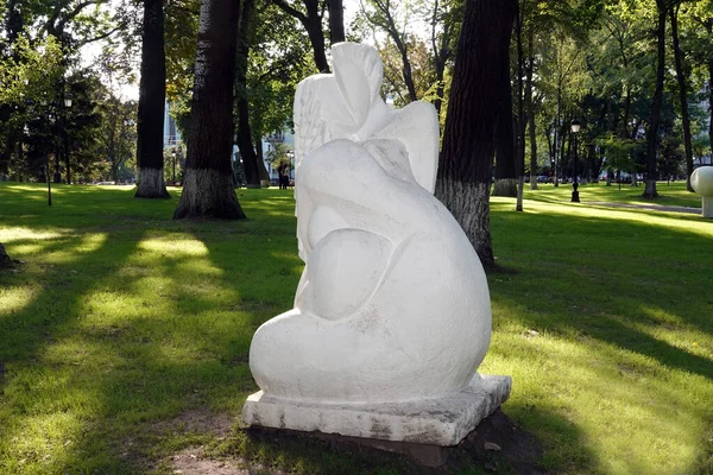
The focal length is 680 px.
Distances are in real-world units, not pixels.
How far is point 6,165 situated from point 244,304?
43.5 meters

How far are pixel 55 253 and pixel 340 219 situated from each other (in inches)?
316

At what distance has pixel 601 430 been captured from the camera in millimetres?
4340

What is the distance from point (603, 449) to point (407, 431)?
1.37 meters

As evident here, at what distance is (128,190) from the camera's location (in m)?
27.5

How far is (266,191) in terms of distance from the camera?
2858 centimetres

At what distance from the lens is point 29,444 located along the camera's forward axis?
152 inches

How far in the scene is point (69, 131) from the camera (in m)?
41.2

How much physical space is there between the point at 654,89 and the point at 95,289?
30738mm

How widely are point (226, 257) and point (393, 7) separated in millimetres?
25714

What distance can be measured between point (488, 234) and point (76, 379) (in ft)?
20.9

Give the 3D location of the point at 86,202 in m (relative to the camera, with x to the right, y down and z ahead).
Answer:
(-8.02, -1.04, 20.25)

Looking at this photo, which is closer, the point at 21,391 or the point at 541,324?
the point at 21,391

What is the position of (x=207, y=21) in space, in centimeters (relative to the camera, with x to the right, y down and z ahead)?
(-307, -444, 1404)

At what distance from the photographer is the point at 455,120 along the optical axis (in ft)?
30.6

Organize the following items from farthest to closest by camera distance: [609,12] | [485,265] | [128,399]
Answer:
1. [609,12]
2. [485,265]
3. [128,399]

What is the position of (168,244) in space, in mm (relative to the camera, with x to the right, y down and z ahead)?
(-3178, 110, 11516)

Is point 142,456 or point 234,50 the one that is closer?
point 142,456

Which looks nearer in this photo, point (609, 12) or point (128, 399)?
point (128, 399)

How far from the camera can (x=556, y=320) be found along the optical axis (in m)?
7.30

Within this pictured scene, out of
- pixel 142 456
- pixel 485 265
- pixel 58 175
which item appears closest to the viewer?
pixel 142 456

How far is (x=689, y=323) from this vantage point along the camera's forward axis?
7.35m

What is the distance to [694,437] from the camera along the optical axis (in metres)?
4.27
